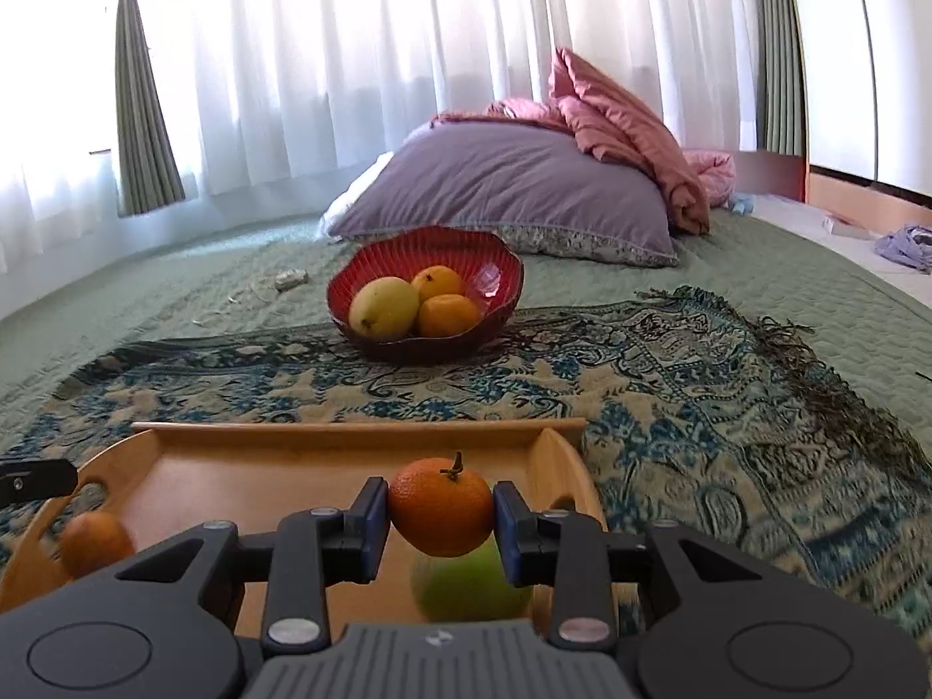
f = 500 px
From the viewpoint of someone looking out from the camera, is the tray at column 172, row 478 on their left or right?
(A) left (B) right
A
In a camera frame with z pointing forward, is the z-offset from the pear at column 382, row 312 to the green apple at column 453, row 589 negative or positive?
(A) positive (B) negative
B
